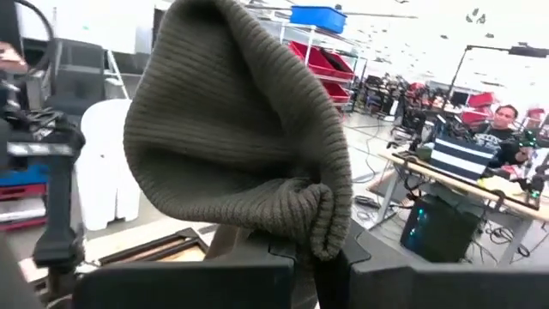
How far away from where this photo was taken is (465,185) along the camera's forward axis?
2026mm

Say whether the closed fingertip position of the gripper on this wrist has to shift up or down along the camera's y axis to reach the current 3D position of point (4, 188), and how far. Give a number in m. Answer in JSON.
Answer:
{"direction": "down", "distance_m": 0.167}

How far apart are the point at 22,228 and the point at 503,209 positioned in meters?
3.27

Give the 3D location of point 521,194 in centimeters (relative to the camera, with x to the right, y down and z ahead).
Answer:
(179.5, 27.4, 200.4)

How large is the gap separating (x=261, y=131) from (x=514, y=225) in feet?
9.22

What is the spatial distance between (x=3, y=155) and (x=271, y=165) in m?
0.47

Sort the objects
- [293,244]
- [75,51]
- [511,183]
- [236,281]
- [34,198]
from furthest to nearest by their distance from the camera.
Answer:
[75,51] > [511,183] > [34,198] > [293,244] > [236,281]

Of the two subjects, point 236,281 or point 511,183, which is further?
point 511,183

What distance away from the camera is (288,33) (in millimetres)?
3414

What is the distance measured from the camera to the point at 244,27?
88mm

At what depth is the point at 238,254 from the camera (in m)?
0.06

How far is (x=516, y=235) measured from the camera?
84.13 inches

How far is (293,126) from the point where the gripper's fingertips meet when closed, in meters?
0.03

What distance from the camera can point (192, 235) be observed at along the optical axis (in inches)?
38.11

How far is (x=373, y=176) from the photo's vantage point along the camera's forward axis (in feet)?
13.53

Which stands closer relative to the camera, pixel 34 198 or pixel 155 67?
pixel 155 67

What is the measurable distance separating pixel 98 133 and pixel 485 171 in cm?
273.3

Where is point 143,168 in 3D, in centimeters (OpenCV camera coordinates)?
(-4.7, 0.4, 10.0)

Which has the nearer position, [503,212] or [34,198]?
[34,198]

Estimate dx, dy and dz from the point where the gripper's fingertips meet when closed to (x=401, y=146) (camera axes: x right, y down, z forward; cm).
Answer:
(118.8, -11.6, 251.6)

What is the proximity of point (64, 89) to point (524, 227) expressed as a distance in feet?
14.03

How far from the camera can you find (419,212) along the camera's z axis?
247.6 cm

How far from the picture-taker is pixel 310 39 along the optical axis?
307.1cm

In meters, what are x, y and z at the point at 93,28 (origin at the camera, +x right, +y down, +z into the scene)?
(-2.348, -1.656, 3.569)

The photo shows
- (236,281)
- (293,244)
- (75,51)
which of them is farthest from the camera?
(75,51)

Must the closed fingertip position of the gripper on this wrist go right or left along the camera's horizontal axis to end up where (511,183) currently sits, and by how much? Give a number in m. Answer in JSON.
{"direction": "right", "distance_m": 1.828}

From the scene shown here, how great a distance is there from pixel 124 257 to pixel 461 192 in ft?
8.00
